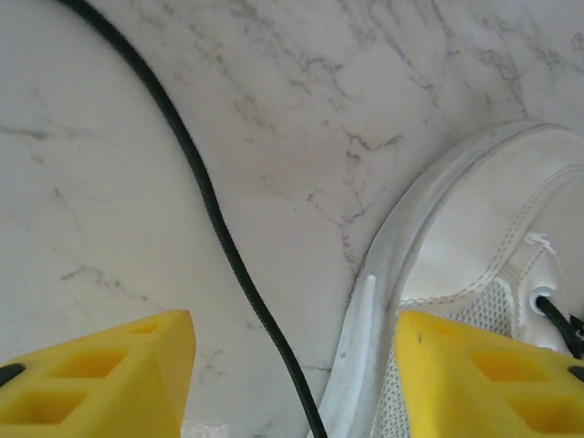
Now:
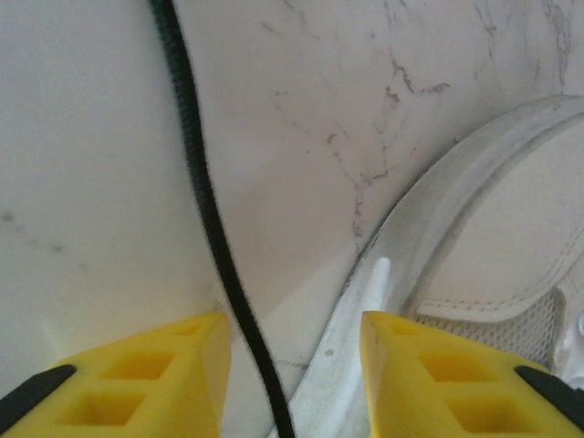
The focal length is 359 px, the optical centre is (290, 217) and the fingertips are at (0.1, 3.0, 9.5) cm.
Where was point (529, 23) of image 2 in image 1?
[465, 71]
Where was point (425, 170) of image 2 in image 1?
[396, 202]
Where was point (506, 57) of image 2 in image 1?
[451, 100]
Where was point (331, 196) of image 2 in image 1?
[321, 237]
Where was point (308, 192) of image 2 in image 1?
[302, 237]
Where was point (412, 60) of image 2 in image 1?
[364, 128]
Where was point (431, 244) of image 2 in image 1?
[400, 259]
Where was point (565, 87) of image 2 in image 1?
[525, 104]
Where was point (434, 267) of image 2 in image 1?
[404, 276]
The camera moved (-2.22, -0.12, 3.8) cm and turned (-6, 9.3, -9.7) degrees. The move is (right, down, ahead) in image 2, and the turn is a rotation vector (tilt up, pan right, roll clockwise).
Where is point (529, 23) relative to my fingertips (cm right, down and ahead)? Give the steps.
Same point in image 1: (465, 71)
Lens distortion: small
Corrected for the turn = (465, 71) rotated by (6, -9.3, 9.7) degrees = (428, 64)
Disparity in x = 428 - 529 = -101 px
Pixels from centre = 428 - 290 = 138 px
Depth = (focal length * move right - pixels from centre * move ahead) / disparity = (359 * (-2.22) - 138 * 3.8) / (-101) = (-796.98 - 524.4) / (-101) = -1321.38 / (-101) = 13.1 cm
Right of the camera = (x - centre x) * depth / focal length = (529 - 290) * 13.1 / 359 = 8.7 cm
Down from the camera = (y - centre y) * depth / focal length = (23 - 217) * 13.1 / 359 = -7.1 cm
Offset = (right, down, depth) - fingertips = (8.7, -7.1, 13.1) - (0.1, 3.0, 9.5) = (8.6, -10.1, 3.6) cm
If I closed now, would that point be between the fingertips? no
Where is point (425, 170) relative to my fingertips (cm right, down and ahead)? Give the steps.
Same point in image 1: (396, 202)
Lens distortion: small
Corrected for the turn = (396, 202) rotated by (6, -9.3, 9.7) degrees = (340, 178)
Disparity in x = 340 - 425 = -85 px
Pixels from centre = 340 - 290 = 50 px
Depth = (focal length * move right - pixels from centre * move ahead) / disparity = (359 * (-2.22) - 50 * 3.8) / (-85) = (-796.98 - 190) / (-85) = -986.98 / (-85) = 11.6 cm
Right of the camera = (x - centre x) * depth / focal length = (425 - 290) * 11.6 / 359 = 4.4 cm
Down from the camera = (y - centre y) * depth / focal length = (170 - 217) * 11.6 / 359 = -1.5 cm
Offset = (right, down, depth) - fingertips = (4.4, -1.5, 11.6) - (0.1, 3.0, 9.5) = (4.3, -4.5, 2.1) cm
If I closed now, would that point be between the fingertips? no
